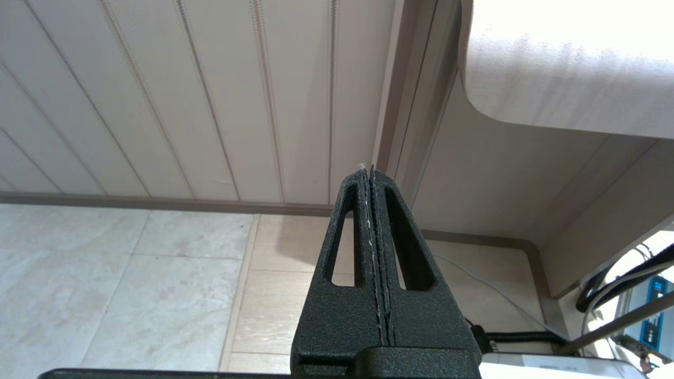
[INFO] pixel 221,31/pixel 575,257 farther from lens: pixel 575,257
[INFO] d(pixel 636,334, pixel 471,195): 461 mm
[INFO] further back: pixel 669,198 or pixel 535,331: pixel 535,331
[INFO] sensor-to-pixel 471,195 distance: 818 mm
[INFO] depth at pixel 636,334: 742 mm
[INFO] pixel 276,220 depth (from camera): 1003 mm
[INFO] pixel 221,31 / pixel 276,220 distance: 546 mm
